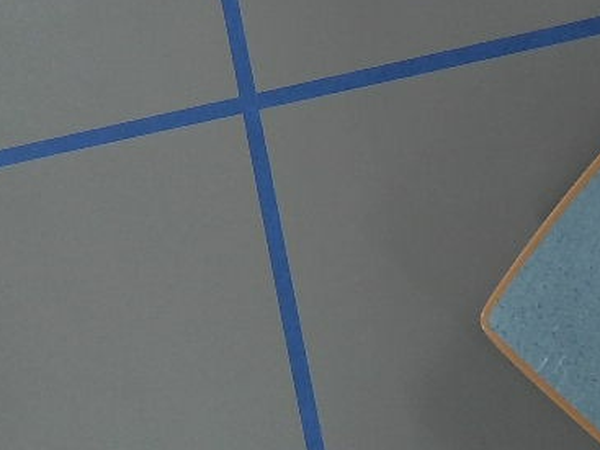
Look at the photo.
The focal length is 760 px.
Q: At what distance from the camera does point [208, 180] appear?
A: It's roughly 450 millimetres from the lens.
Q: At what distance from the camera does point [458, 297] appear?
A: It's roughly 425 millimetres from the lens.
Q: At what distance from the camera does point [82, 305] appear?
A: It's roughly 463 millimetres from the lens.
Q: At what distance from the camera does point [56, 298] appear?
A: It's roughly 466 millimetres from the lens.
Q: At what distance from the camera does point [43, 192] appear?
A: It's roughly 467 millimetres from the lens.
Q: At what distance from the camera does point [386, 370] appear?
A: It's roughly 433 millimetres from the lens.
